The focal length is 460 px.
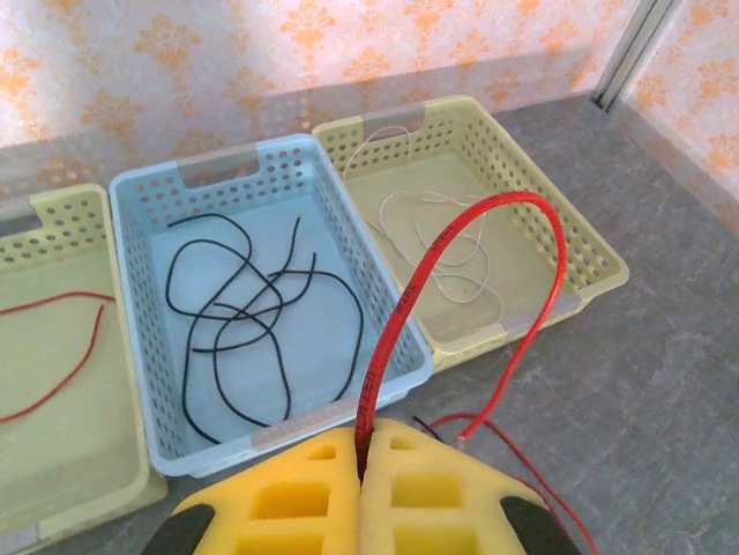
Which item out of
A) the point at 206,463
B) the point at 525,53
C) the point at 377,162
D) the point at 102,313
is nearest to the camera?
the point at 206,463

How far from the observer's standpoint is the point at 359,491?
6.6cm

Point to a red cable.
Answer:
(415, 285)

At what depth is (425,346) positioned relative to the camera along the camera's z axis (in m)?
0.354

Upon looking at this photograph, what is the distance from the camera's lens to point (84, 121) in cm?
46.0

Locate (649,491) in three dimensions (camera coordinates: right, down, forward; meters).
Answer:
(0.244, 0.182, 0.384)

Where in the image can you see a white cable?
[487, 264]

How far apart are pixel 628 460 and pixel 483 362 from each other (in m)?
0.149

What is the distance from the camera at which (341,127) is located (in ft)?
1.646

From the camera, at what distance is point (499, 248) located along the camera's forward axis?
51.9 cm

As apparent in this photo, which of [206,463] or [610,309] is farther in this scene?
[610,309]

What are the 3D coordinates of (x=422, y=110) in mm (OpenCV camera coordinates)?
(68, -197, 532)

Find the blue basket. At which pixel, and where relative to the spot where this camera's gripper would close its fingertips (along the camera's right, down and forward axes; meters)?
(214, 162), offset (-0.153, -0.152, 0.365)

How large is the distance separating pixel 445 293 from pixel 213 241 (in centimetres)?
24.9

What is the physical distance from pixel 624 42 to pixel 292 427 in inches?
28.20

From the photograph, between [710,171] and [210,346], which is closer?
[210,346]

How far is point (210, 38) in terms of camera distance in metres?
0.446

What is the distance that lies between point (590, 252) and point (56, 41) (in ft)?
1.731

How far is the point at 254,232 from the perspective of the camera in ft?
1.659

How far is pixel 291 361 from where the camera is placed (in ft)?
1.395
